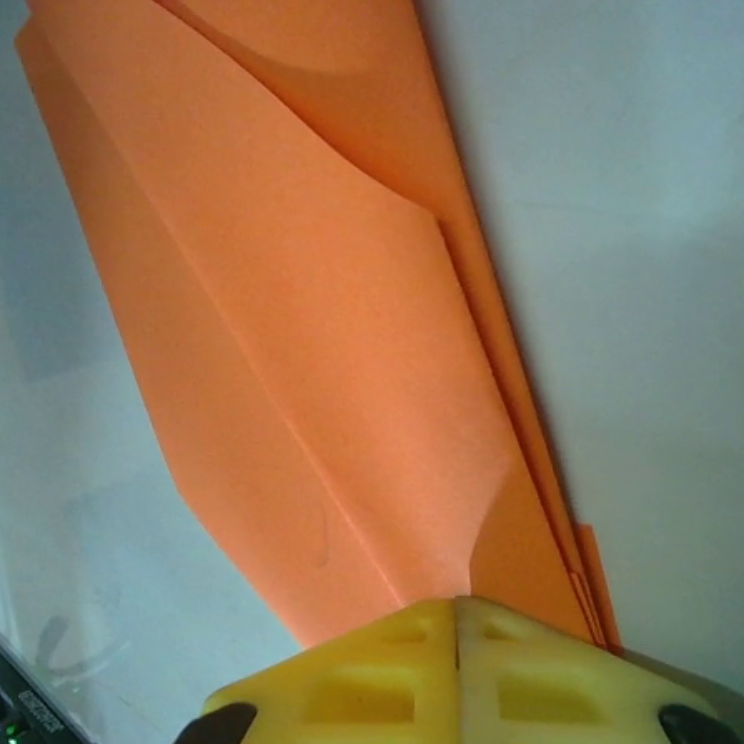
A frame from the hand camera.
Approach-axis distance from fingertips to the paper located at x=320, y=335, please. Answer in a sentence.
In the gripper's forward direction, the gap from the tips to the paper located at x=320, y=335 measures 0.6in.
Before grasping the paper located at x=320, y=335, should you move the gripper right? Reply YES or NO.
NO
In the gripper's frame of reference, is the paper located at x=320, y=335 up or down from the jaws' axis, and how much? Answer in a sentence.
The end-effector-frame vertical offset from the gripper line to the paper located at x=320, y=335 comes out to 1.5in up.
